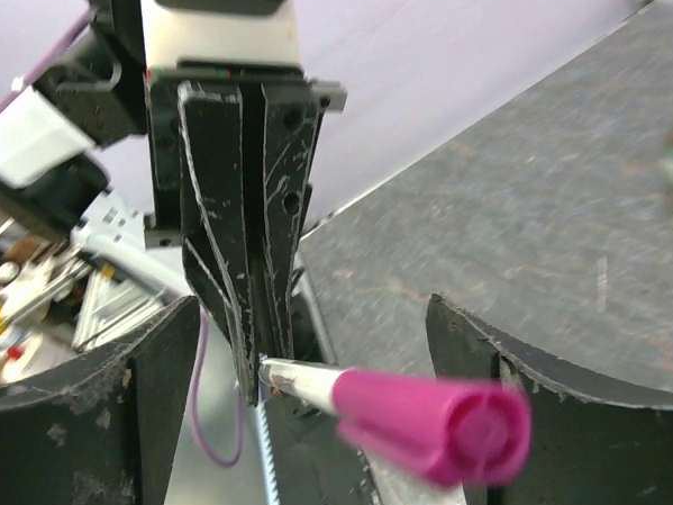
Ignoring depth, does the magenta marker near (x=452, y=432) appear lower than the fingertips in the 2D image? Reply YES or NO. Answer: YES
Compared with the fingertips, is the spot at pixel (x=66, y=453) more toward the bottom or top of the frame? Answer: bottom
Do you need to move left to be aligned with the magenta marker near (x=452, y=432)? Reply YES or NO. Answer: NO
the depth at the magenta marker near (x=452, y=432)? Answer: 0.058 m
